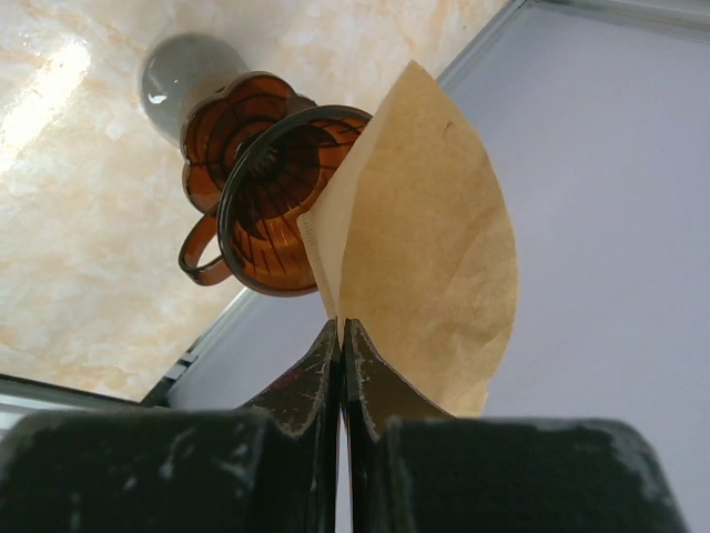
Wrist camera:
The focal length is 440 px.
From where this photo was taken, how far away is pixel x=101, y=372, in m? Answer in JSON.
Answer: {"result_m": 0.453}
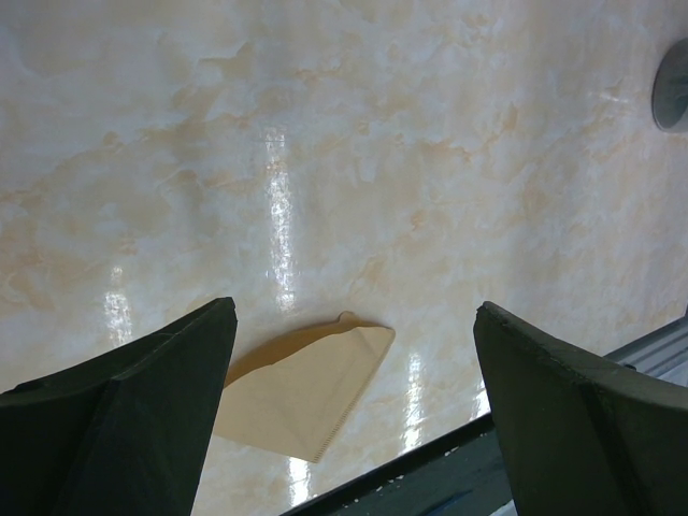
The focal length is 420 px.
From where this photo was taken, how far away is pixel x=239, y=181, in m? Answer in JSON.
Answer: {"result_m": 0.228}
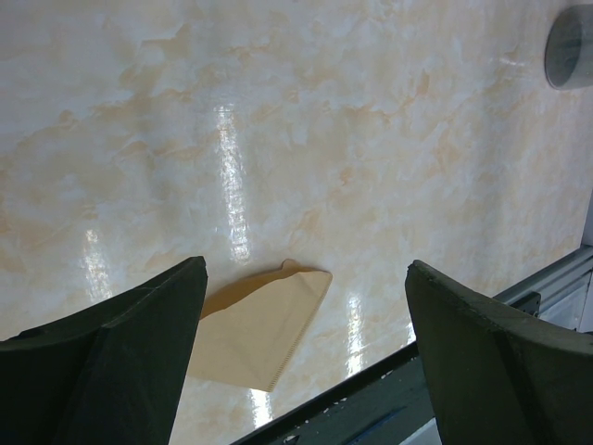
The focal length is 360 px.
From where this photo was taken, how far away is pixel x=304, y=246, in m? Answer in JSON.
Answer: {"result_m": 0.291}
